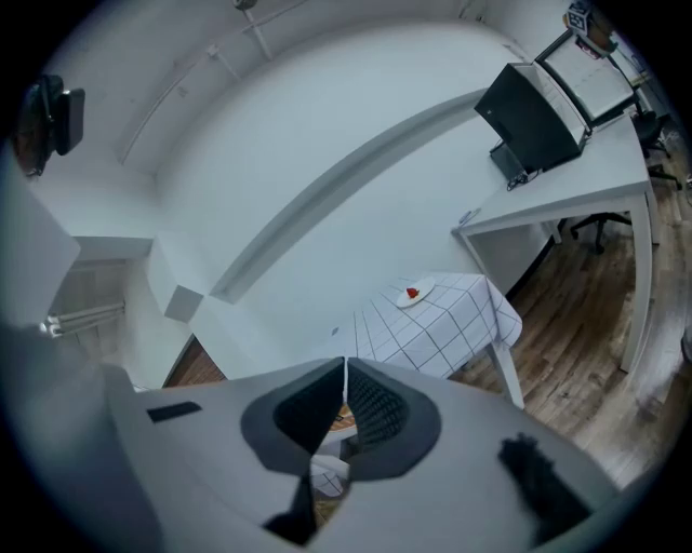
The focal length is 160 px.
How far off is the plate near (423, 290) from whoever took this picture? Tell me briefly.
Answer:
Somewhere near 51.0 cm.
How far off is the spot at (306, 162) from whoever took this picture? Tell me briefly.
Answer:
Somewhere near 79.9 cm.
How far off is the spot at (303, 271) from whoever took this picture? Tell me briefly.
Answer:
Somewhere near 101.2 cm.
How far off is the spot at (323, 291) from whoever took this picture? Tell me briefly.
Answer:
Somewhere near 101.6 cm.
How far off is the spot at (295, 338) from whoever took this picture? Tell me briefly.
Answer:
Somewhere near 106.9 cm.
